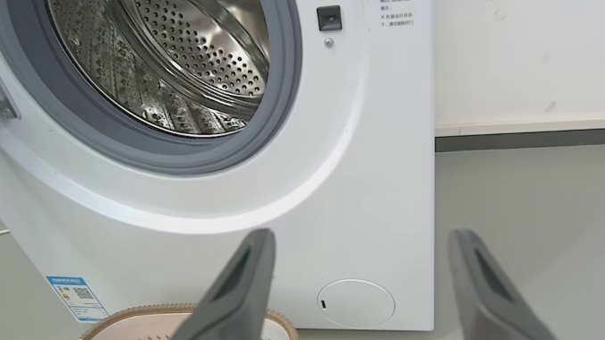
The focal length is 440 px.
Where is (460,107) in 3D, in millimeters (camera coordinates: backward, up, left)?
(-1062, 152, -381)

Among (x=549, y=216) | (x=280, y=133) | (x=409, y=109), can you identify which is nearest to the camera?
(x=409, y=109)

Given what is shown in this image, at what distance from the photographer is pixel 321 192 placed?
533mm

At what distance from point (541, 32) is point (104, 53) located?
87.5cm

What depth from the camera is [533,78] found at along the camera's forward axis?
98.8 cm

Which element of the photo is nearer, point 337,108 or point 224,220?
point 337,108

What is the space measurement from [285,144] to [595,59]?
81.3cm

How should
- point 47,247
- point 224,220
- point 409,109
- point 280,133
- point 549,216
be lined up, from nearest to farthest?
point 409,109, point 280,133, point 224,220, point 47,247, point 549,216

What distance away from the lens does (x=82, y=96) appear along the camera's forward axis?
61.1 cm

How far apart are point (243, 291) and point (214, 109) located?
85.2 cm

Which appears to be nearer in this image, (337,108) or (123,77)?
(337,108)

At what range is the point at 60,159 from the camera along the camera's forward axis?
2.014 feet

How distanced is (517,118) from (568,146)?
0.156 m

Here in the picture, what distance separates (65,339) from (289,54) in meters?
0.683

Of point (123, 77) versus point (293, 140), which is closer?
point (293, 140)

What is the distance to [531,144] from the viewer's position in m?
1.069

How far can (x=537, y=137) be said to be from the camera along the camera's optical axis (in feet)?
3.460

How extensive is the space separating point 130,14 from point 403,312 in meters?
0.739

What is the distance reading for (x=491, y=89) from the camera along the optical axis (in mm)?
1023

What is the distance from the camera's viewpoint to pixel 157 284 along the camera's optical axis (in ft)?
2.249

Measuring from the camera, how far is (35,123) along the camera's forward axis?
0.591 meters

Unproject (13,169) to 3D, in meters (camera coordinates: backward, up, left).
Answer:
(-0.616, -0.001, 0.375)

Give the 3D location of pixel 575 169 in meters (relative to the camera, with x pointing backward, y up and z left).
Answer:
(-0.967, 0.005, -0.631)
